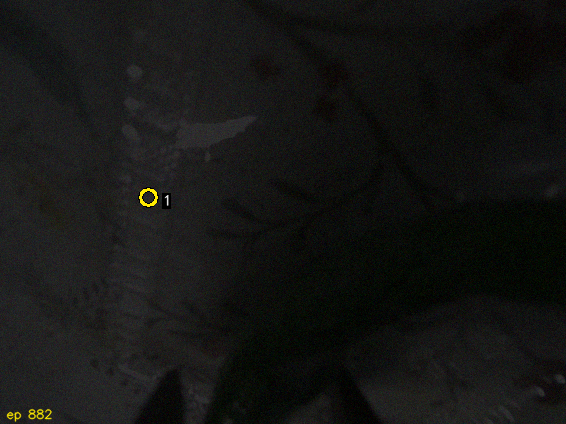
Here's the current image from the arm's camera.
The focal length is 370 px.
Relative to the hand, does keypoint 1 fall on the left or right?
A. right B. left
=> B
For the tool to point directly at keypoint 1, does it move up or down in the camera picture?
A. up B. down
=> A
